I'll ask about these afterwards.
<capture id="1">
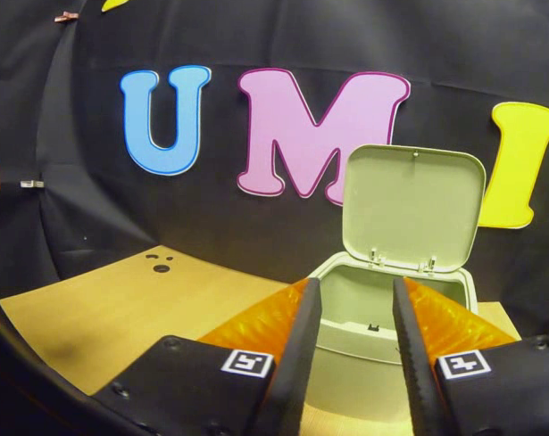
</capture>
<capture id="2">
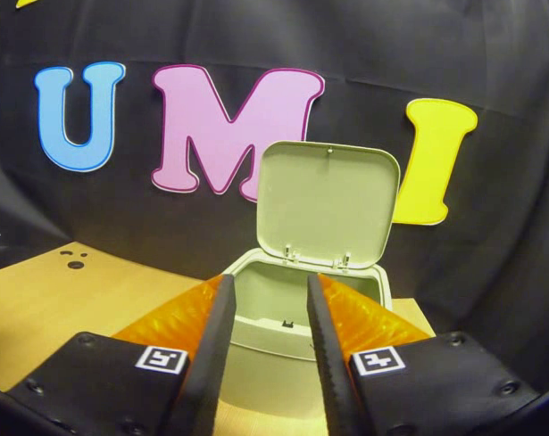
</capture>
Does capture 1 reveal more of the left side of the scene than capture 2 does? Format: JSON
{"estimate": "yes"}

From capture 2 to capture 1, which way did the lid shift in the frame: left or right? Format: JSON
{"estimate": "right"}

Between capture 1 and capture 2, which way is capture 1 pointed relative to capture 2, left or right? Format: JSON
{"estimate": "left"}

